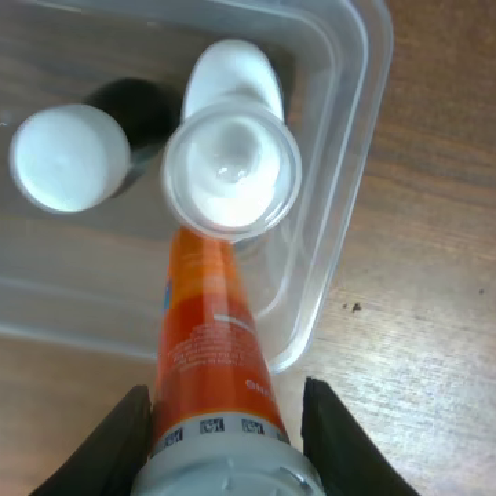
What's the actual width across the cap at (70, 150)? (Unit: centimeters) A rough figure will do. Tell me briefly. Looks like 3 cm.
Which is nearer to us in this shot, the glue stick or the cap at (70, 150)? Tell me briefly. Should be the glue stick.
